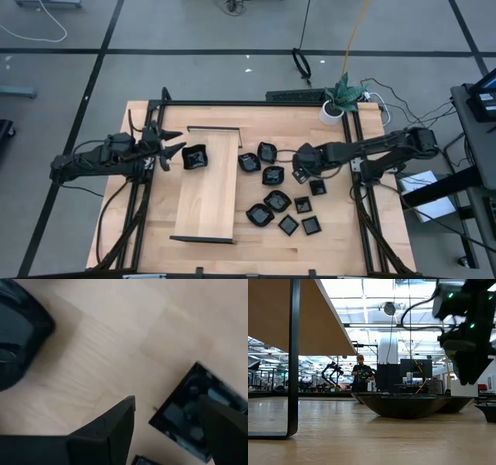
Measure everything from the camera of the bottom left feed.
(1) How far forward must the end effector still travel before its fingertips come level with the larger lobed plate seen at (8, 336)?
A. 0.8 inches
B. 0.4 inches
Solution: B. 0.4 inches
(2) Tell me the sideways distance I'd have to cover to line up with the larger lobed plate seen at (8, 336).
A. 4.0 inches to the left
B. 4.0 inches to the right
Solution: A. 4.0 inches to the left
